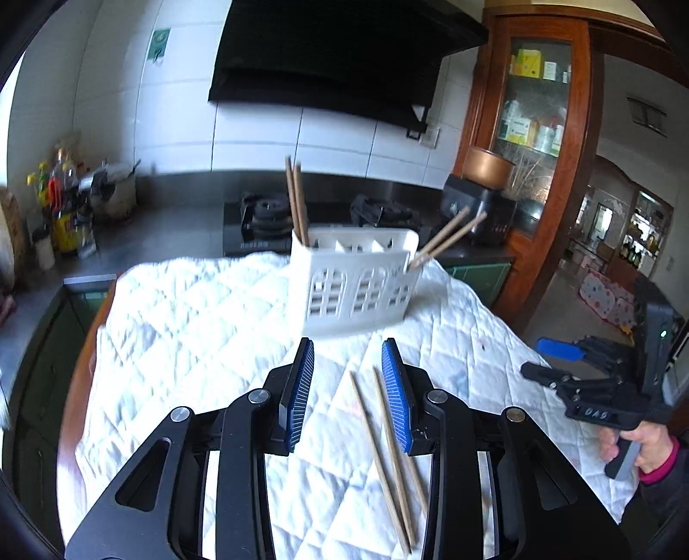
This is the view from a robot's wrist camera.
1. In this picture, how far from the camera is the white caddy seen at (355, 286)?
34.6 centimeters or so.
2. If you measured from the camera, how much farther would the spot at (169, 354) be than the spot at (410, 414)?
Estimated 21.5 centimeters.
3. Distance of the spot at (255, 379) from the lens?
The spot at (255, 379) sits about 29.3 centimeters away.
